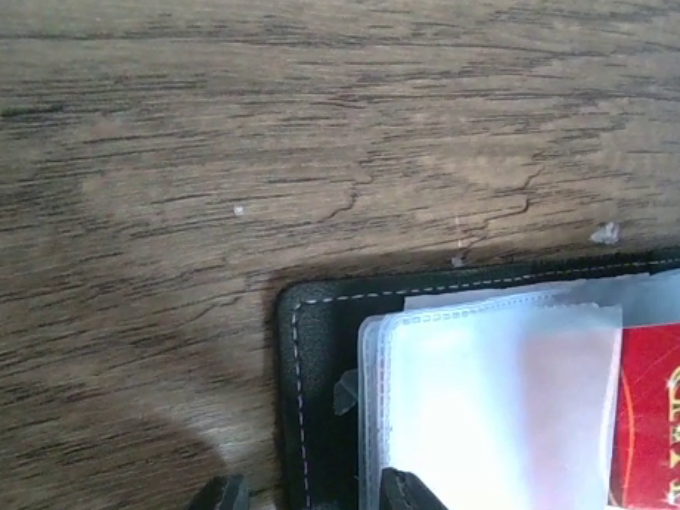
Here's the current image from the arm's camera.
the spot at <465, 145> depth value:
120 millimetres.
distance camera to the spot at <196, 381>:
91 millimetres.
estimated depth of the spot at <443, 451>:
104 millimetres.
